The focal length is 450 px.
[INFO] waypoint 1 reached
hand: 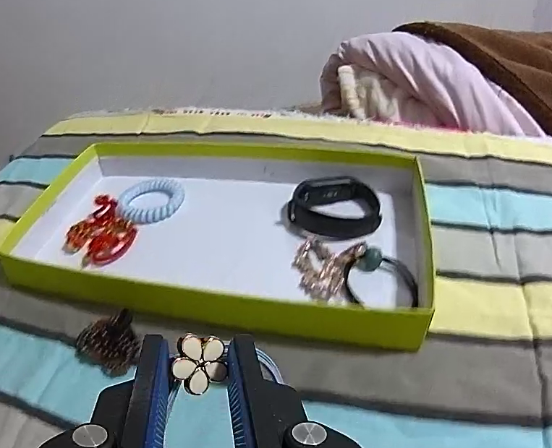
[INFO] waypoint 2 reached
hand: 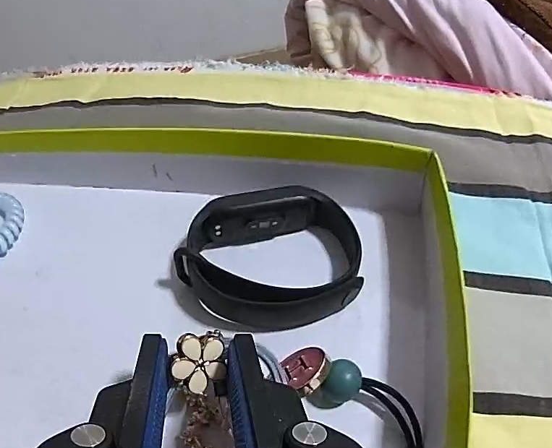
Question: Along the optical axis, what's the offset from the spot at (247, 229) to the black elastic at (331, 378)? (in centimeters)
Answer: -4.2 centimeters

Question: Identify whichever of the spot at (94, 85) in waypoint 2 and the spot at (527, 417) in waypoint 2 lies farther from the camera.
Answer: The spot at (94, 85) in waypoint 2

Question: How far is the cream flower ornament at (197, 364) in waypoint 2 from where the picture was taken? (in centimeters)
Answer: 11.3 centimeters

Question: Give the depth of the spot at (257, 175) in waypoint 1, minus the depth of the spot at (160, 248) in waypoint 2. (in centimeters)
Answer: 18.3 centimeters

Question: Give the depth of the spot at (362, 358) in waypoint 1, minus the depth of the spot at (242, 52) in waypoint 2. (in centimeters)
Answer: -98.7 centimeters

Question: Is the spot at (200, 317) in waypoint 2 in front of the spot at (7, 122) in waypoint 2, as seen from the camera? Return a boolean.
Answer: True

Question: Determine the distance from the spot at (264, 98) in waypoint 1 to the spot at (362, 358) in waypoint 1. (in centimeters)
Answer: 126.4 centimeters

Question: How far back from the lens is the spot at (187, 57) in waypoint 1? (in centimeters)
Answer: 125.3 centimeters

